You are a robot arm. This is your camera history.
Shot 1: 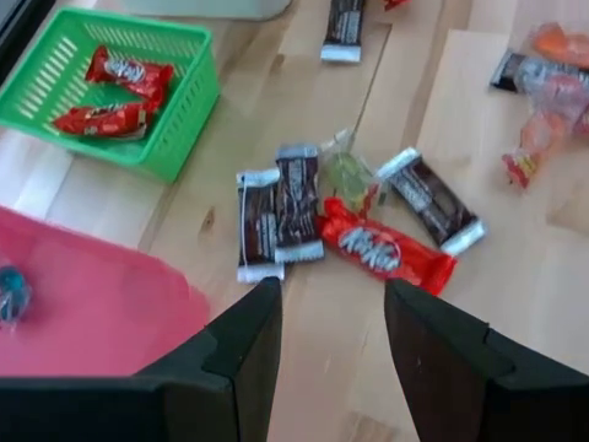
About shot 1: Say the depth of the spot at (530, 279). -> 23.1 cm.
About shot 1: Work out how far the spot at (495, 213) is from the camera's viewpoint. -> About 24.9 cm from the camera.
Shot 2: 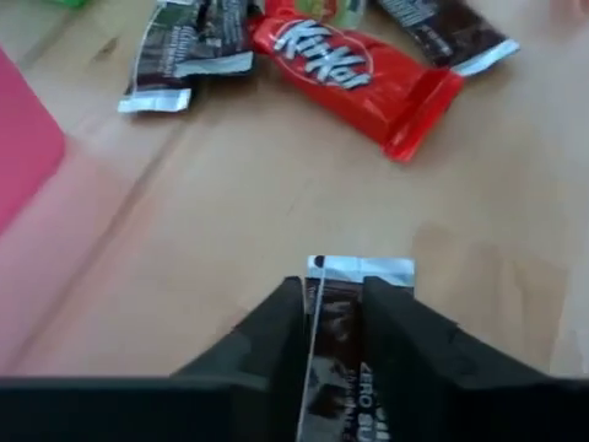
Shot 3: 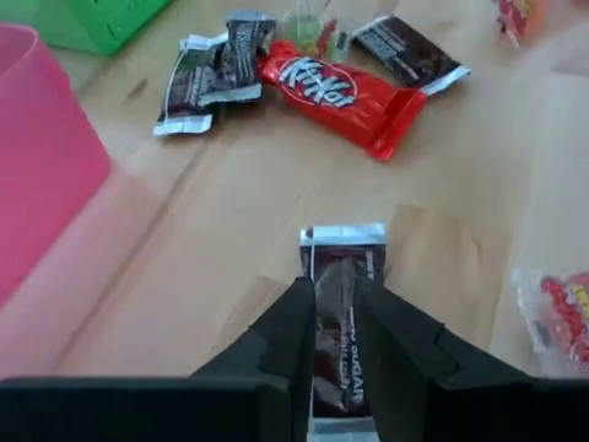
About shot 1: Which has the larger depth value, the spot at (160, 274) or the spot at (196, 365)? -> Farther: the spot at (160, 274)
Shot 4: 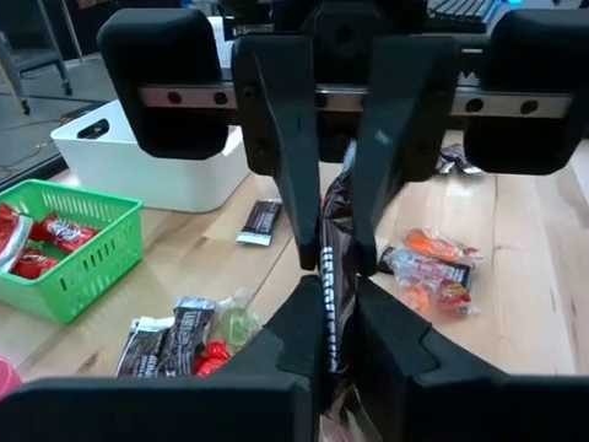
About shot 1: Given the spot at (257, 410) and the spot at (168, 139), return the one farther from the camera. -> The spot at (168, 139), by depth.
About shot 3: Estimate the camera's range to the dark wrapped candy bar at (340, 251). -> Around 14.3 cm.
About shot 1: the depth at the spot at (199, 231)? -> Maybe 29.0 cm.
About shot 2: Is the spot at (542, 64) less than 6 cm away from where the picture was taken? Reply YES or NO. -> NO.
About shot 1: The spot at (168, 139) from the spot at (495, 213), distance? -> Best guess: 22.2 cm.
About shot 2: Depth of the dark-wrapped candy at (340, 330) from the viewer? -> 9.4 cm, roughly.
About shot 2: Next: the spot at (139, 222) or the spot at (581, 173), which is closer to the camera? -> Closer: the spot at (581, 173)
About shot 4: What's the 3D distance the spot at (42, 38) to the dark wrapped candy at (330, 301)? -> About 501.5 cm.
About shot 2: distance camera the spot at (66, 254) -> 14.4 cm or so.
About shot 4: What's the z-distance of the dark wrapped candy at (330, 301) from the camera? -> About 8.8 cm from the camera.
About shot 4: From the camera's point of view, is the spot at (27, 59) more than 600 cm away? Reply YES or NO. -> NO.
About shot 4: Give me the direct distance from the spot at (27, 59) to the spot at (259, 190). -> I'd say 451.6 cm.
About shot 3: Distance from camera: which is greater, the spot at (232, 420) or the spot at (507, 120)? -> The spot at (507, 120) is the more distant one.
